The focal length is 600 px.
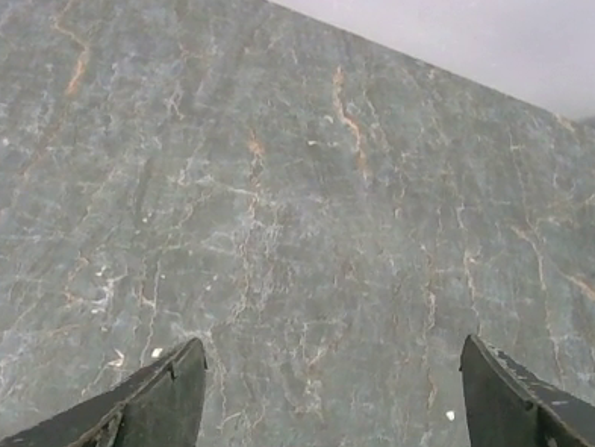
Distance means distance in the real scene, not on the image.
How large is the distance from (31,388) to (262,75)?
1.298ft

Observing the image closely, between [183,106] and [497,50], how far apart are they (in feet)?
1.323

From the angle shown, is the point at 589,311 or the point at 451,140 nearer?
the point at 589,311

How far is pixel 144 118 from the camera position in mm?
544

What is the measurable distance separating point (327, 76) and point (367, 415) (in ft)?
1.305

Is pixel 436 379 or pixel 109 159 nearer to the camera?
pixel 436 379

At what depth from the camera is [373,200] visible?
1.757 feet

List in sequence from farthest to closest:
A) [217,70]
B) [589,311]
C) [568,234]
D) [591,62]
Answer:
1. [591,62]
2. [217,70]
3. [568,234]
4. [589,311]

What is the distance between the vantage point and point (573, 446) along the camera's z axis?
0.252 feet

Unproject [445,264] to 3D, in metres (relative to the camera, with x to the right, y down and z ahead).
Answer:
(0.127, 0.035, 0.499)

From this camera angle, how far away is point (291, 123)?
0.587 metres

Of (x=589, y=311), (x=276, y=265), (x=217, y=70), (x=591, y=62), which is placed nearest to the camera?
(x=276, y=265)

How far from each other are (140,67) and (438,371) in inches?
15.75

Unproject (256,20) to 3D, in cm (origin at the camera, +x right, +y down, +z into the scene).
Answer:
(-4.6, -23.1, 70.8)

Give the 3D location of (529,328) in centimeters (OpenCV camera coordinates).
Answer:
(19.0, 8.5, 46.8)

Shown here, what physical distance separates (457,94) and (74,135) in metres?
0.423

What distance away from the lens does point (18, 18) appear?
608mm

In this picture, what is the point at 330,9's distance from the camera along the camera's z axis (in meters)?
0.762

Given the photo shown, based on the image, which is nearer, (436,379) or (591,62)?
(436,379)

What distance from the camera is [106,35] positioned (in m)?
0.621

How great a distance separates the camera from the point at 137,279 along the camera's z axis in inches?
16.67

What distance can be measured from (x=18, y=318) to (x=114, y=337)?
0.059m

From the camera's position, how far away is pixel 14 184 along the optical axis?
1.513ft
